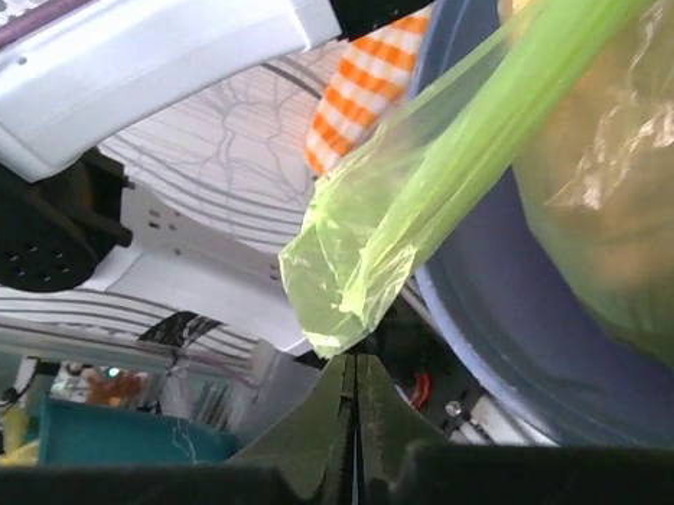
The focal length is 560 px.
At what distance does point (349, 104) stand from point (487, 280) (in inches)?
20.62

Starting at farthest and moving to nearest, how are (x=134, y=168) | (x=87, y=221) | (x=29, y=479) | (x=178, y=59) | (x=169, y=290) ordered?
(x=134, y=168) → (x=169, y=290) → (x=87, y=221) → (x=178, y=59) → (x=29, y=479)

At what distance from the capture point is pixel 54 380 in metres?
0.886

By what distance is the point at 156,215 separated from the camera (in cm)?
37.9

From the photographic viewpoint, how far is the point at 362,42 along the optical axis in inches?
27.55

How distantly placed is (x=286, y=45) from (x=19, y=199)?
6.35 inches

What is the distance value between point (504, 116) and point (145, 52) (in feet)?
0.644

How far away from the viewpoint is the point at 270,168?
0.801 m

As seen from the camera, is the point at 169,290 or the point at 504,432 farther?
the point at 504,432

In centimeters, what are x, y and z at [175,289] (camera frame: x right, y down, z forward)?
(-11.0, 2.5, 38.6)

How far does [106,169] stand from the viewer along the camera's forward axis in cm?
36.4

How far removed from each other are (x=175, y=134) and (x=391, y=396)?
2.228ft

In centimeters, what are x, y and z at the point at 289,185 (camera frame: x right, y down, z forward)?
(-6.8, -9.6, 82.3)

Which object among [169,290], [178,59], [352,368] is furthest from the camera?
[169,290]

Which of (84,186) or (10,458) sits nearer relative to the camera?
(84,186)

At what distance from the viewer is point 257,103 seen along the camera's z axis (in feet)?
2.474

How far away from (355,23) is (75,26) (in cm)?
12.7

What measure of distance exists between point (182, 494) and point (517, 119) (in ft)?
0.399

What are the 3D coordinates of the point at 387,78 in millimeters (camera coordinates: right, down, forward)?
(57, -195, 645)

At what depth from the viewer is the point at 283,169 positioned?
80.9 centimetres

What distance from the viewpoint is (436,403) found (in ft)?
1.714

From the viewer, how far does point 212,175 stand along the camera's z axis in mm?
771

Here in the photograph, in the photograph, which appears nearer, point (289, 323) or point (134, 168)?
point (289, 323)
